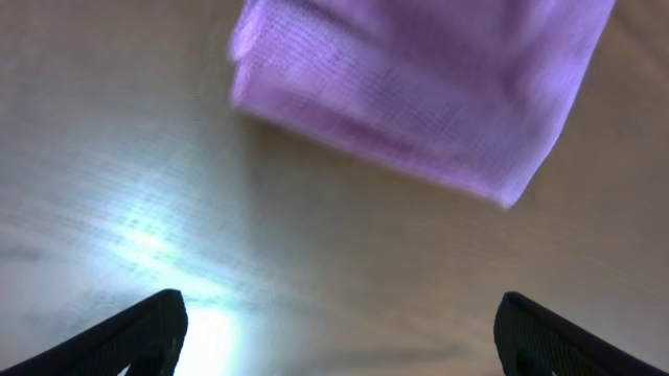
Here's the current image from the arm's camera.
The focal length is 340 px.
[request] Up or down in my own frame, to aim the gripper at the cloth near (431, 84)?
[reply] up
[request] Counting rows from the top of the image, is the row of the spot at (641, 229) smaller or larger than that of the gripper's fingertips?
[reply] smaller
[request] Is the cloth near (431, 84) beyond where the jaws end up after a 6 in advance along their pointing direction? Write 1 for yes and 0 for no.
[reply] 0
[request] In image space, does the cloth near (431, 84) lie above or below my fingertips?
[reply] above
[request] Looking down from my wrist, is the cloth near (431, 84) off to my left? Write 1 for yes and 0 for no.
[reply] 0
